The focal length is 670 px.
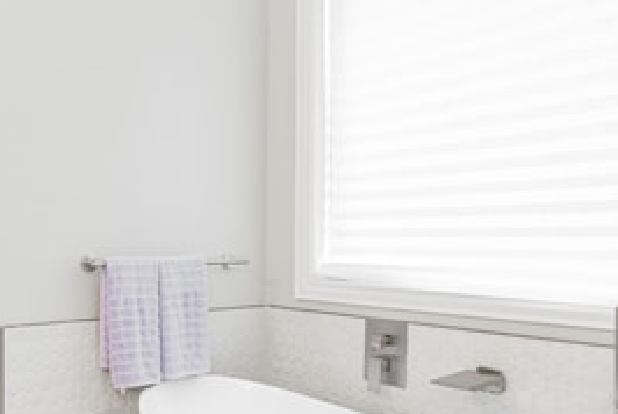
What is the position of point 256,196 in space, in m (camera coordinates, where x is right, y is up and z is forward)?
(-0.20, 0.04, 2.43)

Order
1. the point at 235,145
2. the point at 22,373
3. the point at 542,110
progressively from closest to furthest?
the point at 22,373 → the point at 542,110 → the point at 235,145

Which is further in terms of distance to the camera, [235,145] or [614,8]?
[235,145]

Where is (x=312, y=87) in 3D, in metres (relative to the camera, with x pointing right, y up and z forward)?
(-0.01, 0.40, 2.35)

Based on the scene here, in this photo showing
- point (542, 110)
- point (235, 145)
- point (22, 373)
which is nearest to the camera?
point (22, 373)

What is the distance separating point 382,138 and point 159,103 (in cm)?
72

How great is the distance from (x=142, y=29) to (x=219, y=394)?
114 centimetres

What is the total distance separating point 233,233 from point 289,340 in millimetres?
419

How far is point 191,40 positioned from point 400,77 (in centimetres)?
67

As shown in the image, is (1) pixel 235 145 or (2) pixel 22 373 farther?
(1) pixel 235 145

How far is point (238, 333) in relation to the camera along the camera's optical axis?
2327mm

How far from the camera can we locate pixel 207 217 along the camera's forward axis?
7.27 ft

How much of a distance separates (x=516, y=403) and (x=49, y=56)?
152 cm

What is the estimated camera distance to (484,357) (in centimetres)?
192

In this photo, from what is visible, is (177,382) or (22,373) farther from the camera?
(177,382)

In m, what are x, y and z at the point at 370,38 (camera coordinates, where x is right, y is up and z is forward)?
(0.17, 0.54, 2.29)

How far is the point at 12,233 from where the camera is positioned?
1.64 metres

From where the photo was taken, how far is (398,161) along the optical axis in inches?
87.4

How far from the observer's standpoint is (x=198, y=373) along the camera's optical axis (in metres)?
2.01

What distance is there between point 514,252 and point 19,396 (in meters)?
1.37

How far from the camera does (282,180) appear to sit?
2.42 m

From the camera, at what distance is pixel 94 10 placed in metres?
1.88

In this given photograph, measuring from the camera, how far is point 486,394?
1.92 metres
